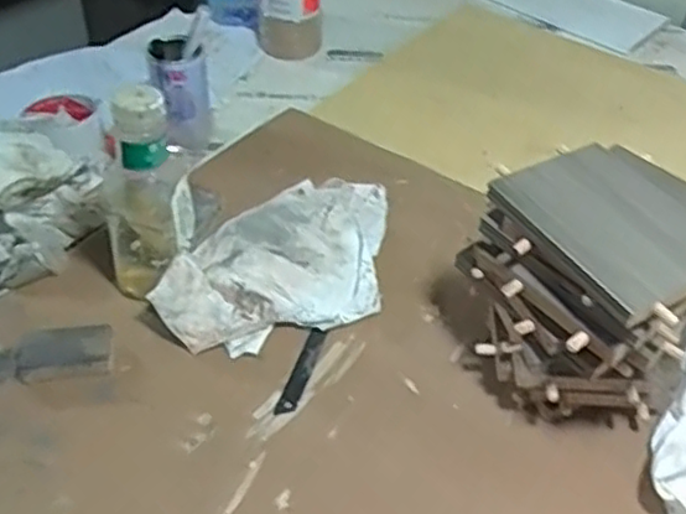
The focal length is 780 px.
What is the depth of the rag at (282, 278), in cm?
73.8
